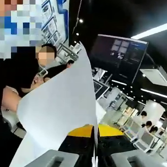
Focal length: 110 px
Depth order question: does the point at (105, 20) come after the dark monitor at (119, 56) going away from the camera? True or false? True.
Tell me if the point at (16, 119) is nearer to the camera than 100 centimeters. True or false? True.
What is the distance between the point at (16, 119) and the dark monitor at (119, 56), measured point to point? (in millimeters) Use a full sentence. The point at (16, 119) and the dark monitor at (119, 56) sit about 893 millimeters from each other.
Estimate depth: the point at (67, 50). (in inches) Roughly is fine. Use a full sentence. The point at (67, 50) has a depth from the camera of 209 inches.
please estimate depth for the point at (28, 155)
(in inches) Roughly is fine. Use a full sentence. Looking through the camera, the point at (28, 155) is about 10 inches away.
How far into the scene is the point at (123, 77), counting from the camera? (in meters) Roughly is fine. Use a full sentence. Seen from the camera, the point at (123, 77) lies at a depth of 0.78 meters.
